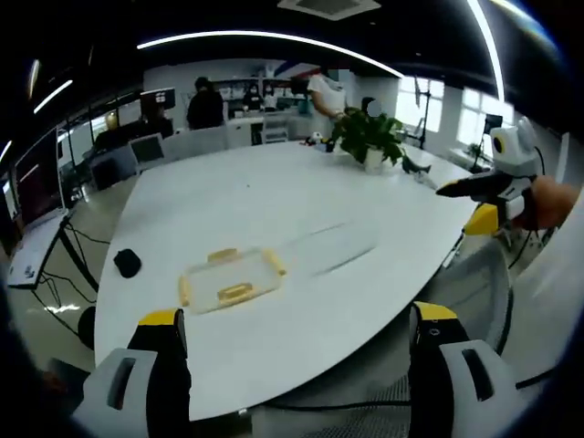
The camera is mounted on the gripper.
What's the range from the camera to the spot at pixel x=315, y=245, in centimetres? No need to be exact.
approximately 43 centimetres
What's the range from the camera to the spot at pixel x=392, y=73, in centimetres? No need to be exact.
approximately 405 centimetres
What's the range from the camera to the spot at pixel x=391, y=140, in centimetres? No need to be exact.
approximately 76 centimetres
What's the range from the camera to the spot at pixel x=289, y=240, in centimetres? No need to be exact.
approximately 44 centimetres
